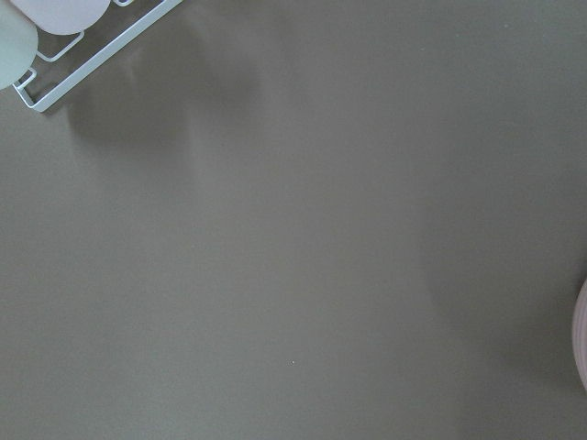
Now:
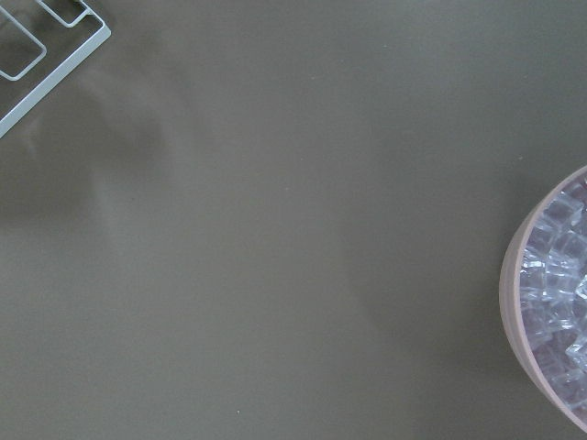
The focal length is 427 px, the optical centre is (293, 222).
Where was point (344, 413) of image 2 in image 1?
[392, 387]
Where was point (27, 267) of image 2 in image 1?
[117, 193]
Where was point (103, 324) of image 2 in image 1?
[179, 260]
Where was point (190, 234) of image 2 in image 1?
[272, 189]
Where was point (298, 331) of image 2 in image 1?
[362, 302]
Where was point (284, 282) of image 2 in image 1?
[357, 254]
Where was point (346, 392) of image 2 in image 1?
[397, 369]
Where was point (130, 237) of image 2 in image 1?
[215, 183]
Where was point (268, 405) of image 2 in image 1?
[321, 365]
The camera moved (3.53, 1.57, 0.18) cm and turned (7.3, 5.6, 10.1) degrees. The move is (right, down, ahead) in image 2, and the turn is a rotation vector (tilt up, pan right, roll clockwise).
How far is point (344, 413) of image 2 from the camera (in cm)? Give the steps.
Same point in image 1: (392, 387)
Lens distortion: small
Corrected for the turn = (392, 387) rotated by (-7.3, -5.6, -10.1) degrees = (386, 431)
Disparity in x = 386 − 344 = 42 px
Pixels from centre = 386 − 293 = 93 px
Depth = (focal length × move right − pixels from centre × move ahead) ÷ disparity = (427 × 3.53 − 93 × 0.18) ÷ 42 = (1507.31 − 16.74) ÷ 42 = 1490.57 ÷ 42 = 35.5 cm
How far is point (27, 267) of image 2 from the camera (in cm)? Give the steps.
Same point in image 1: (117, 193)
Lens distortion: small
Corrected for the turn = (117, 193) rotated by (-7.3, -5.6, -10.1) degrees = (68, 284)
Disparity in x = 68 − 27 = 41 px
Pixels from centre = 68 − 293 = -225 px
Depth = (focal length × move right − pixels from centre × move ahead) ÷ disparity = (427 × 3.53 − (-225) × 0.18) ÷ 41 = (1507.31 − (-40.5)) ÷ 41 = 1547.81 ÷ 41 = 37.8 cm
